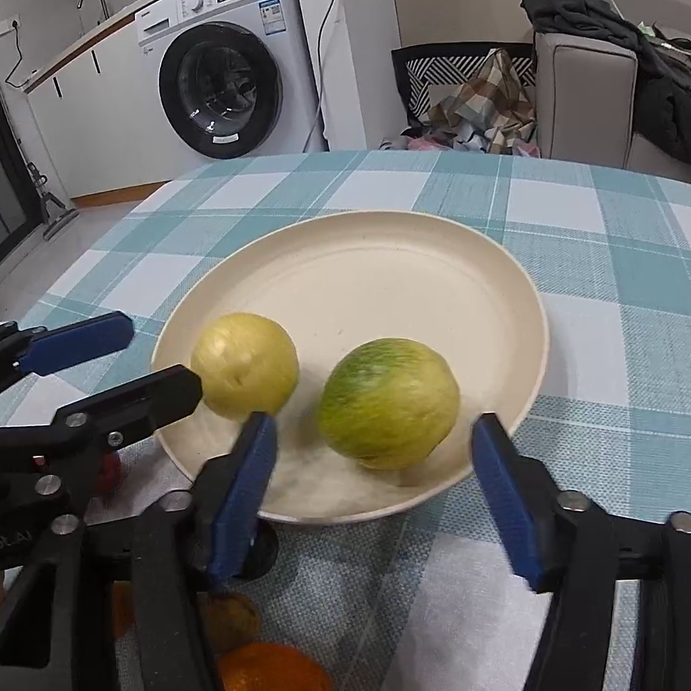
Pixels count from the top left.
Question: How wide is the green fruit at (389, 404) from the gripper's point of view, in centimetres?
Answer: Something like 5 cm.

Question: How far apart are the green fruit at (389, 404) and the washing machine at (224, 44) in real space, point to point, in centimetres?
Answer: About 123 cm, straight-line.

